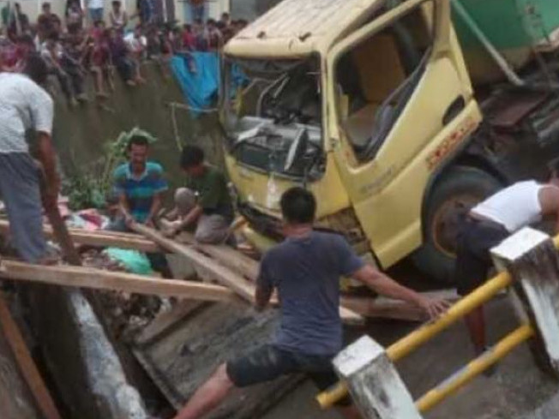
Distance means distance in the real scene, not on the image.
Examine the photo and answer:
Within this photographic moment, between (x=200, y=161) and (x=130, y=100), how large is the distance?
11.1 metres

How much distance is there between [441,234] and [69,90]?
10536 mm

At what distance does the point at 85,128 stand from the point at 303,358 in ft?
41.0

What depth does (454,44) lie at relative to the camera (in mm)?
7615

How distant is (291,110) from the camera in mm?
7465

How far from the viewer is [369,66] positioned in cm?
771

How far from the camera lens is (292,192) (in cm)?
561

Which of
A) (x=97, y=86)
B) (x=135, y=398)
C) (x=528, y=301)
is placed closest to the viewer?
(x=528, y=301)

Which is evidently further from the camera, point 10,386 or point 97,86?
point 97,86

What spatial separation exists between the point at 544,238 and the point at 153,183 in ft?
13.3

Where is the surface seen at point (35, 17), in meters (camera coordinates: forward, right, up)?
(18.58, -4.01, 3.16)

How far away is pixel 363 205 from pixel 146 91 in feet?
40.7

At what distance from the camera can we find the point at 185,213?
27.4 feet

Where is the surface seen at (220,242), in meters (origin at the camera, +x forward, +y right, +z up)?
(8.05, -0.42, -0.24)

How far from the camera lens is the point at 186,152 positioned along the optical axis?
796 centimetres

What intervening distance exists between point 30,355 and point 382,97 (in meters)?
2.90

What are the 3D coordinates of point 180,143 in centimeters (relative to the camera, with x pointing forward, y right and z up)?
(1954, -171, 114)

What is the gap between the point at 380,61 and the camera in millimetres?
7655

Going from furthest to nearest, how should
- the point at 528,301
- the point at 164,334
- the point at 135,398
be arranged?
the point at 164,334, the point at 135,398, the point at 528,301

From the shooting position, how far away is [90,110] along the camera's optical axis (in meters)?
17.7

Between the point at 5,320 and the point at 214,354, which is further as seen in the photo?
the point at 214,354

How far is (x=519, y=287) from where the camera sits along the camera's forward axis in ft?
18.7

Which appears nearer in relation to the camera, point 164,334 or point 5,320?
point 5,320
